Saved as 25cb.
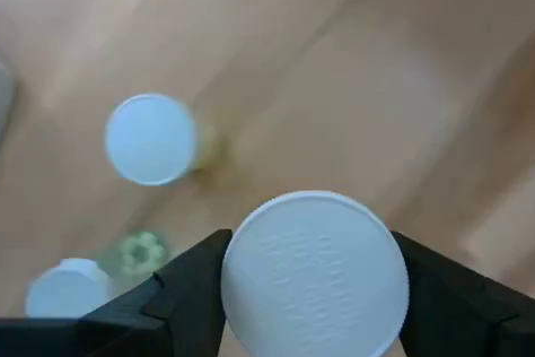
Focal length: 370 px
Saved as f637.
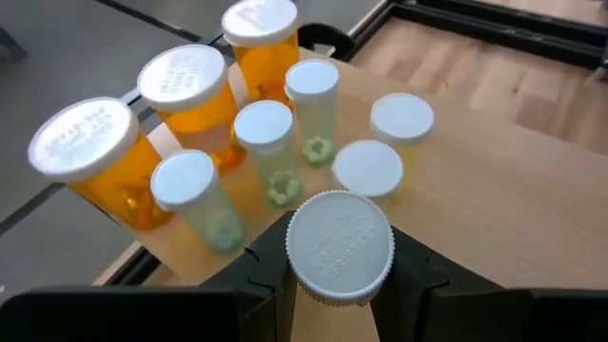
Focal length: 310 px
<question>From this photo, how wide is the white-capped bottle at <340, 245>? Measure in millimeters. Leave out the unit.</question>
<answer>27</answer>
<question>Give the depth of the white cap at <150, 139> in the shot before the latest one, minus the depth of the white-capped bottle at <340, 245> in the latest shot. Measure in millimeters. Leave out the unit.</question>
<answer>30</answer>
